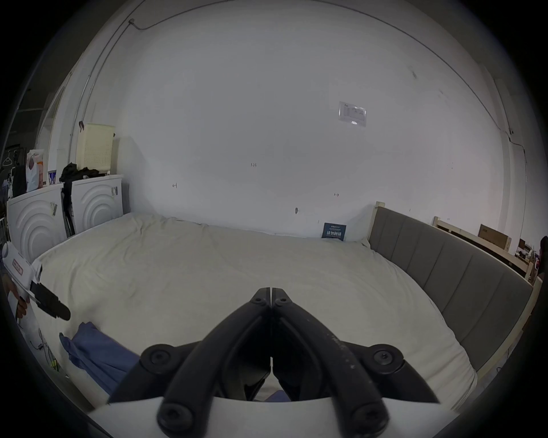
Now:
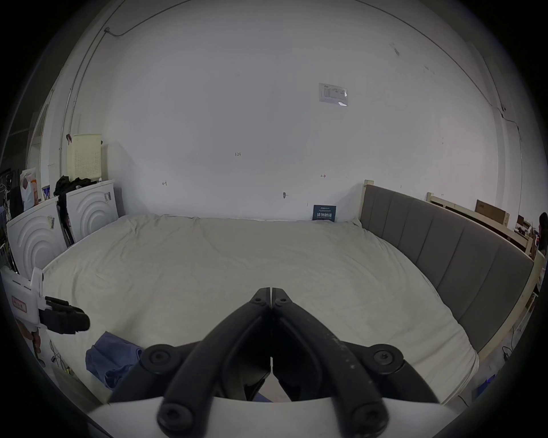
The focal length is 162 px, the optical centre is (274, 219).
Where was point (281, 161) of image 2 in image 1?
[296, 176]
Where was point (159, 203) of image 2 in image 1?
[166, 205]
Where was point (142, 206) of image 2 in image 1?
[149, 206]
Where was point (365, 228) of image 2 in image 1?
[374, 249]
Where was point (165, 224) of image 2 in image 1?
[171, 228]
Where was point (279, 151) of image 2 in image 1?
[295, 166]
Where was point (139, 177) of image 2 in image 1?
[149, 176]
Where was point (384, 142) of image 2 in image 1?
[397, 165]
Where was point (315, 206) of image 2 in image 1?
[326, 224]
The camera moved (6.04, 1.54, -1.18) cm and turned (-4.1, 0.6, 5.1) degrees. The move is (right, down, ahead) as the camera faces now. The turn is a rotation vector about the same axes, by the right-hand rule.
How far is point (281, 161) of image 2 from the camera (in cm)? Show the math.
In image 1: (296, 176)
Lens distortion: small
Corrected for the turn = (296, 176) rotated by (4.1, -0.6, -5.1) degrees = (290, 162)
Disparity in x = 290 - 281 = 9 px, too small to triangulate
Depth by eye ≈ 107.3 cm
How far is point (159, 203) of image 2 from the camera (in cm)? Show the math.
In image 1: (166, 205)
Lens distortion: too large to triangulate
Depth by eye ≈ 116.9 cm
